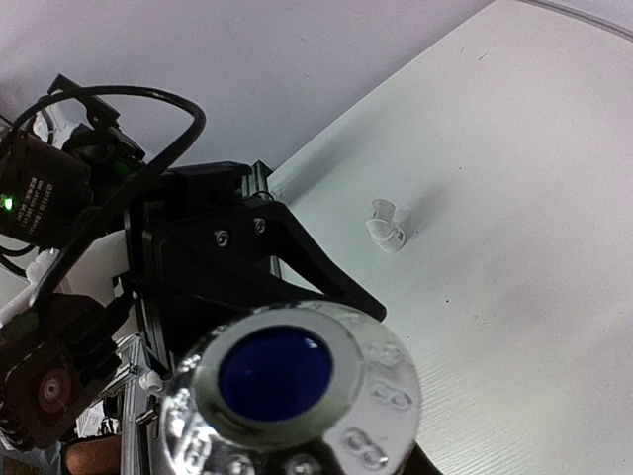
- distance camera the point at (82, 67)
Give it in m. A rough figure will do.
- 0.55 m
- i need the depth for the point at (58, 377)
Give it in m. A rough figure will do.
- 0.08 m
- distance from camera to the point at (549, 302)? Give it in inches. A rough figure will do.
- 11 in
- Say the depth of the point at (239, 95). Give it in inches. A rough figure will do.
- 26 in
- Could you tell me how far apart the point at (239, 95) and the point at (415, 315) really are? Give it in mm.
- 560 mm
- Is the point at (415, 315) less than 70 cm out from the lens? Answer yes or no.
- Yes
